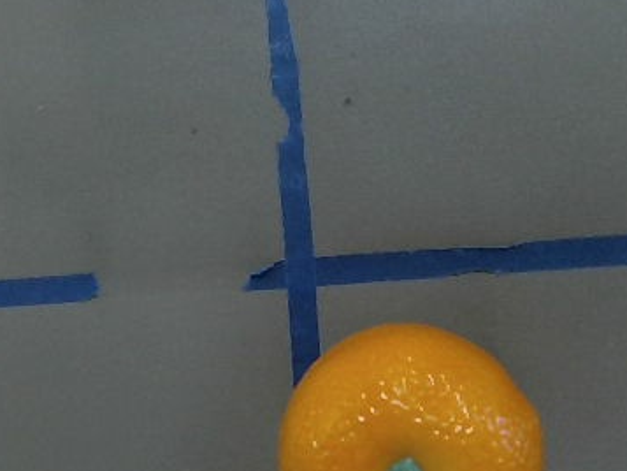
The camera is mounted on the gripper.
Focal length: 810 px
Give the depth of the spot at (118, 94) relative to the camera.
A. 115.6 in
B. 11.3 in
C. 24.5 in
D. 53.2 in
B
How far is the spot at (118, 94) away from the spot at (617, 27)?
A. 25.1 in
B. 13.0 in
C. 6.8 in
D. 48.4 in
C
Guess how far the spot at (480, 336) is from the lens.
A. 10.9 in
B. 6.8 in
A
